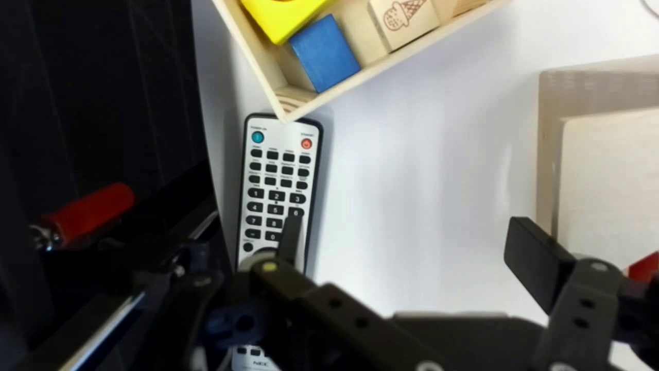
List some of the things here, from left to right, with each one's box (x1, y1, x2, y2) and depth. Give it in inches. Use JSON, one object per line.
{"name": "red handled tool", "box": [30, 183, 135, 251], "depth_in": 9.6}
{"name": "light wooden box", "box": [213, 0, 510, 122], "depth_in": 7.9}
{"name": "white remote control", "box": [232, 114, 323, 371], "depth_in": 9.6}
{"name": "blue wooden block", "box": [289, 14, 360, 93], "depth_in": 8.9}
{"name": "ice cream wooden block", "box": [369, 0, 440, 53], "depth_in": 8.2}

